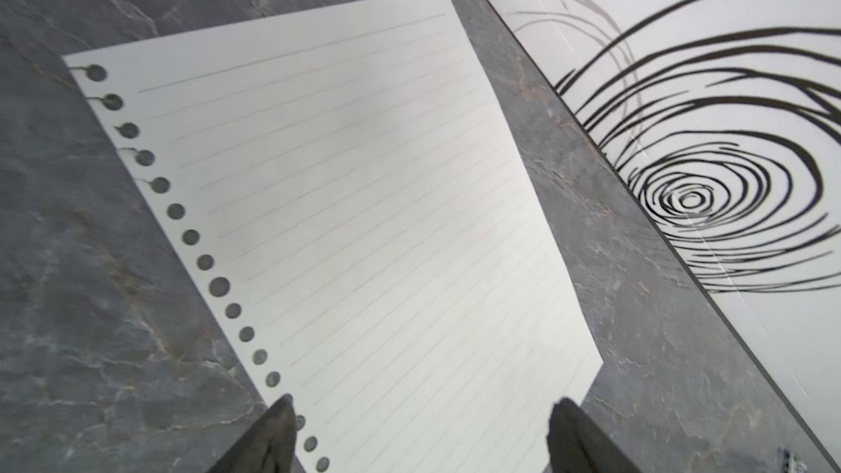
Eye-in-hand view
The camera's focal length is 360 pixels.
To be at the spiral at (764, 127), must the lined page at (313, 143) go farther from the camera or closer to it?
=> farther
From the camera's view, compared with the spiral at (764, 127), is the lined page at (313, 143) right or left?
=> left
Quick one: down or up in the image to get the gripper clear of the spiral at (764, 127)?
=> down
